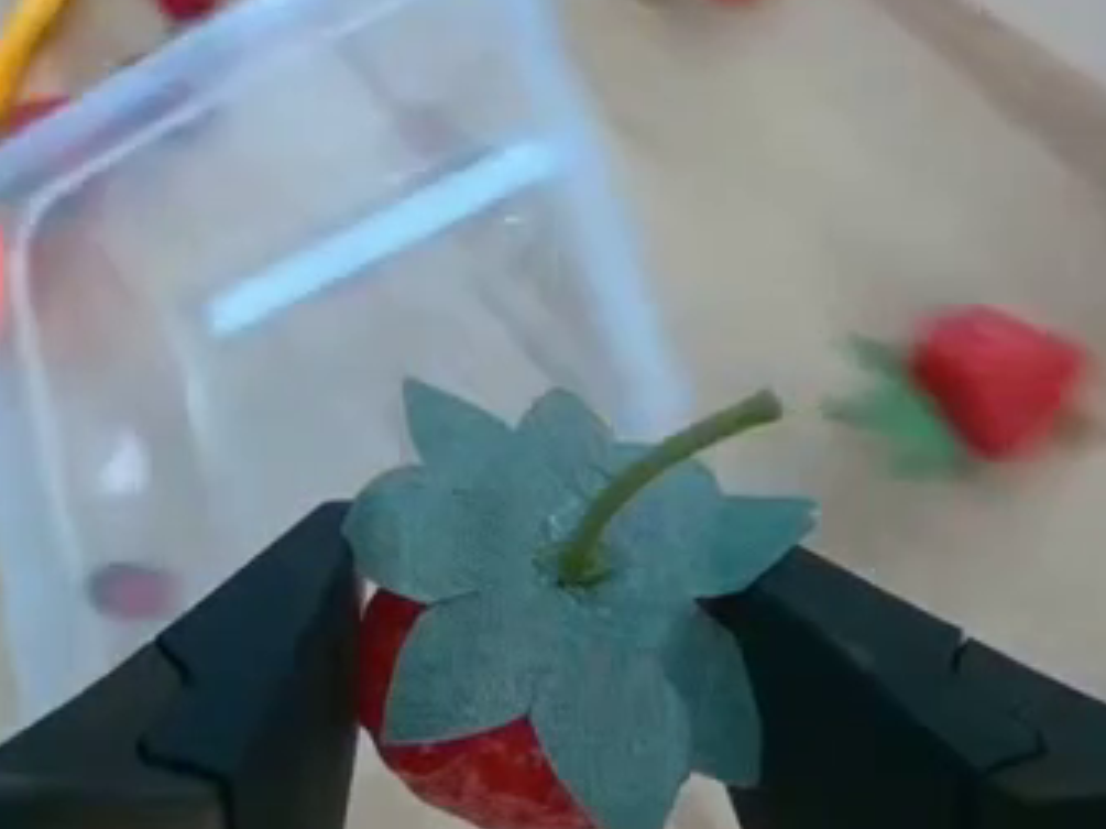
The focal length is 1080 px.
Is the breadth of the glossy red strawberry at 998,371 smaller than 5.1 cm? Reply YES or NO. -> YES
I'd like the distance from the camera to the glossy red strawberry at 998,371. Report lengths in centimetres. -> 21.5 cm
